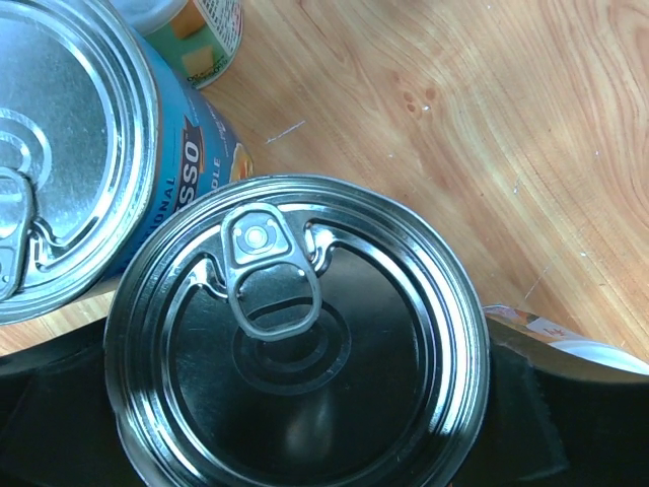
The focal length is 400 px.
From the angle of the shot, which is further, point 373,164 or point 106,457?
point 373,164

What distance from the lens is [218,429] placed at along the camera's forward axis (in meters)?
0.080

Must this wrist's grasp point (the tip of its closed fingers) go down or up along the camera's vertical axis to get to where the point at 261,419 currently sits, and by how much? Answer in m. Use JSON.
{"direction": "down", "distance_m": 0.017}

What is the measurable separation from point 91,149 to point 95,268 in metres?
0.027

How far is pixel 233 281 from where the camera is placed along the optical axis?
0.082 meters

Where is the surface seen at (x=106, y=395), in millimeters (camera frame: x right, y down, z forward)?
(-48, 35, 88)

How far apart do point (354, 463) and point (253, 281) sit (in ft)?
0.139

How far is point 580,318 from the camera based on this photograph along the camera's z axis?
19.3 cm

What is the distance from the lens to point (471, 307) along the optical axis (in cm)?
8.1

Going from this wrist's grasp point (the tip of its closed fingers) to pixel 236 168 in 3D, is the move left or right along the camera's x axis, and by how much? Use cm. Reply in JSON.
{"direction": "left", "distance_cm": 2.7}

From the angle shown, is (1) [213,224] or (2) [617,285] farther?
(2) [617,285]

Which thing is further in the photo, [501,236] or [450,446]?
[501,236]

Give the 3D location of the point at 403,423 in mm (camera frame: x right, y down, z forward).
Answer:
(17, 38, 81)

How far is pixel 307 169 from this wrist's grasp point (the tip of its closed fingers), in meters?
0.071

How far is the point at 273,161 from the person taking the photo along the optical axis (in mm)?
195

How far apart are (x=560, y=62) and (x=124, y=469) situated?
0.776ft

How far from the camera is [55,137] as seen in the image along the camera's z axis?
0.089 metres

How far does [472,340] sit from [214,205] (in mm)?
59

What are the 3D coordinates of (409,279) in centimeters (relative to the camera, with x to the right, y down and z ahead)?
(1.8, 0.8, 8.2)

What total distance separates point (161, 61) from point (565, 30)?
7.39 inches

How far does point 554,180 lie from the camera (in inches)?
7.51

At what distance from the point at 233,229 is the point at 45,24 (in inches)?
2.54

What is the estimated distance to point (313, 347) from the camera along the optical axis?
8.3 cm

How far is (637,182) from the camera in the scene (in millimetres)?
189

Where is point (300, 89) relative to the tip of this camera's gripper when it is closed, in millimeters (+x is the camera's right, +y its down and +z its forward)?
(-4, -94, 44)
